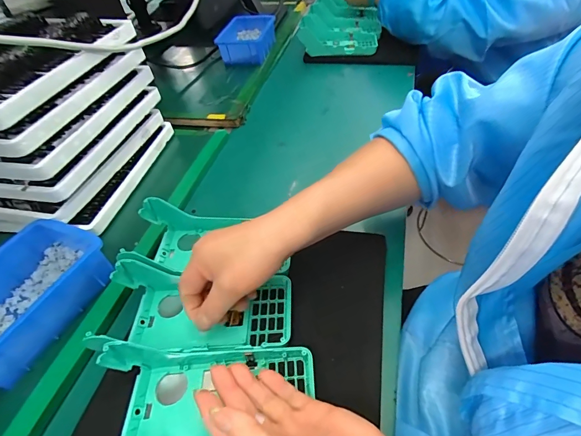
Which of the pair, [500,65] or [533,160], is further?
[500,65]

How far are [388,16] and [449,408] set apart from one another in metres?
0.705

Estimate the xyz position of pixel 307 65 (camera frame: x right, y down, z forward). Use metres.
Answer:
(0.038, -0.329, 0.733)

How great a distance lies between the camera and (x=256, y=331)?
1.117 ft

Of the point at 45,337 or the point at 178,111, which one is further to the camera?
the point at 178,111

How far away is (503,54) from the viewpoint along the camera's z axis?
0.629 meters

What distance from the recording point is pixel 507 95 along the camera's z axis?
0.842 feet

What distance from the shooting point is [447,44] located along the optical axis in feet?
2.045

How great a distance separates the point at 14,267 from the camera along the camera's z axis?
392mm

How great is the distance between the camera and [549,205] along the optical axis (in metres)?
0.157

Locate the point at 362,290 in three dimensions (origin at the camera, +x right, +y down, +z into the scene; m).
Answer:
(0.077, 0.076, 0.364)

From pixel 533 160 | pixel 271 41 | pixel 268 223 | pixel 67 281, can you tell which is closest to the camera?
pixel 533 160

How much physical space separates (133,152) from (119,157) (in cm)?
2.3

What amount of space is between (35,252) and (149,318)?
0.158 metres

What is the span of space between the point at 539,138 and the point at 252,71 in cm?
59.0

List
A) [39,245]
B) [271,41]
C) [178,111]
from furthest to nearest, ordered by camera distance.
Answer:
1. [271,41]
2. [178,111]
3. [39,245]

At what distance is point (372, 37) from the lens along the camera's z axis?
0.741 meters

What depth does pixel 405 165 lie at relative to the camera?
1.034ft

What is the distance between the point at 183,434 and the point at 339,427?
0.437ft

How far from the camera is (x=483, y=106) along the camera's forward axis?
0.268 metres

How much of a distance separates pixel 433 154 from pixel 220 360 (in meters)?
0.272

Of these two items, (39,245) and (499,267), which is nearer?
(499,267)

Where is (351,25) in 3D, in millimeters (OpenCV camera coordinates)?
(145, -452, 790)
